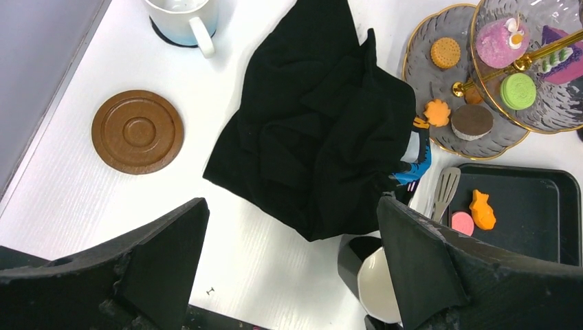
Prompt: Looking through the camera, how would the brown coaster near (138, 128) have to move, left/right, up/down and forward/back, to end up at the black cloth near (310, 148)?
Response: Right 223 mm / down 26 mm / back 13 mm.

Prompt: The pink disc is the destination. Which way should the black cloth near (310, 148) be pushed: left or right?
Response: Right.

Prompt: Horizontally, relative to the orange flower cookie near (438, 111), is the black cloth near (310, 148) left or right in the picture?
Response: Left.

Prompt: Which direction, right or left, would a robot push the orange flower cookie to get it to the white cup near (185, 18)?
Response: Left.

Prompt: Compared with 19 mm, is the orange flower cookie wider?
Response: Yes.

Prompt: Would the robot find the brown coaster near (138, 128) too wide for its fingers, which open to 260 mm?
Response: No.

Prompt: Which direction on screen, down or up, brings the black cloth near (310, 148) to the white cup?
Response: Up.

